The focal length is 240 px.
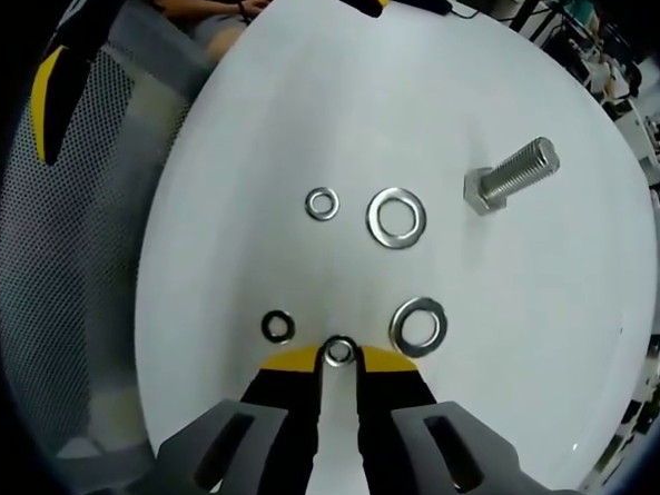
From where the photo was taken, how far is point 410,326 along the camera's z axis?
124 millimetres

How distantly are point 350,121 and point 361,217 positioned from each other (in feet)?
0.217

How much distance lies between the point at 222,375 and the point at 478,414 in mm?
182

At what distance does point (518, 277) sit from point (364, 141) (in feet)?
0.467

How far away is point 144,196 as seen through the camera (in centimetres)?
13.8

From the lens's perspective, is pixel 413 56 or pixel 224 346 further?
pixel 413 56

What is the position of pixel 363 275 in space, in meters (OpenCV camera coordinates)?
(0.018, 0.015, 0.128)

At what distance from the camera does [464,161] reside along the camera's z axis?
13.7 centimetres

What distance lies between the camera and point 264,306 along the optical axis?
4.98 inches

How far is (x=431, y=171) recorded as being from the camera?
0.135 metres

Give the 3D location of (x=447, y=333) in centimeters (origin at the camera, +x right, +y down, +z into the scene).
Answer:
(7.1, 5.2, 12.4)

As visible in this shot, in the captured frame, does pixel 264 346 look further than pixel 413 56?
No

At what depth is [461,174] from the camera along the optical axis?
5.33 inches

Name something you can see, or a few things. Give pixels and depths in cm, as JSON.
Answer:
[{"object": "small washer", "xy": [341, 352], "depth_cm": 12.3}]

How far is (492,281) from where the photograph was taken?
0.418 ft

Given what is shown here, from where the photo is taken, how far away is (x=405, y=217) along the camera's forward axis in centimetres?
13.1

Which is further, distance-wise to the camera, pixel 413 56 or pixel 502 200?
pixel 413 56

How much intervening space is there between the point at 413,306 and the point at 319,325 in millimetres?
53
